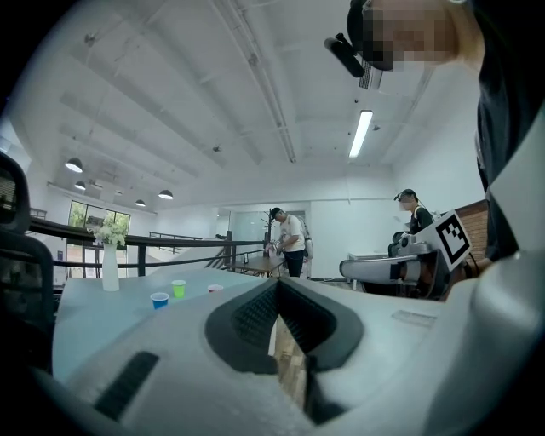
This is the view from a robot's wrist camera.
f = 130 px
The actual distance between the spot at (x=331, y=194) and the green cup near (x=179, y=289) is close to 3.60 m.
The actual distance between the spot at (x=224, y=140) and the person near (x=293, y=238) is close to 3.26 m.
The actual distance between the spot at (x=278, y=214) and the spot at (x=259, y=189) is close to 1.93 m.
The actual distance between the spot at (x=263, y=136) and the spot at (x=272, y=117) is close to 0.88 m.
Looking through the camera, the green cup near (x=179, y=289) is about 0.50 m away.
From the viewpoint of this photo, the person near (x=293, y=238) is 2.07 m away.
